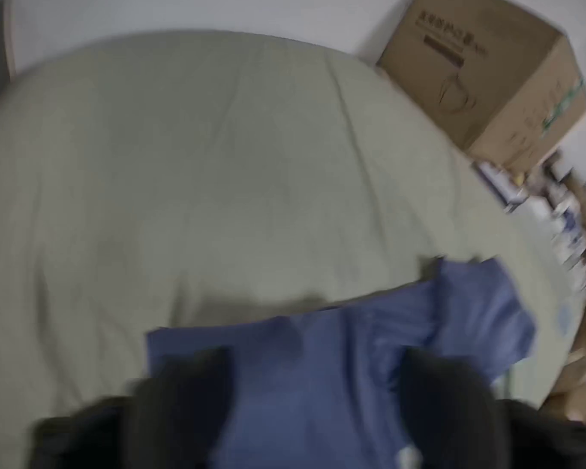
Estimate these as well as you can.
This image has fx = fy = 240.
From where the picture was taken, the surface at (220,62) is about 443 millimetres away.
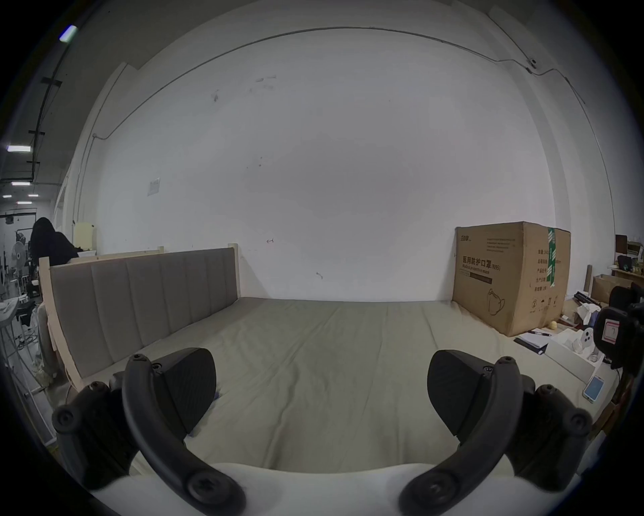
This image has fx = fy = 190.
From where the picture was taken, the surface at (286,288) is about 1264 millimetres away.
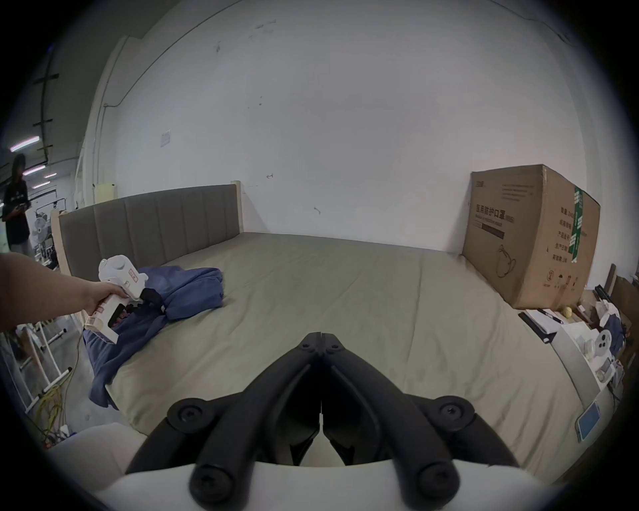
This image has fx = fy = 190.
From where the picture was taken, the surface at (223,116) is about 1105 millimetres away.
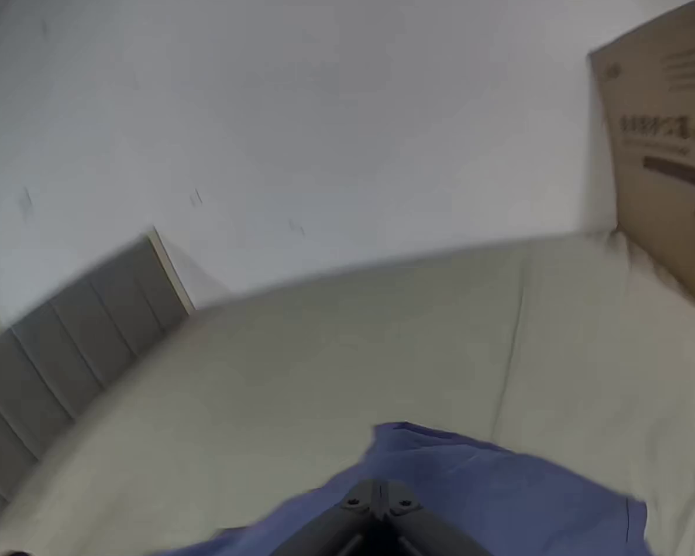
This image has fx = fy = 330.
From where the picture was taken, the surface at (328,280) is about 986 millimetres away.
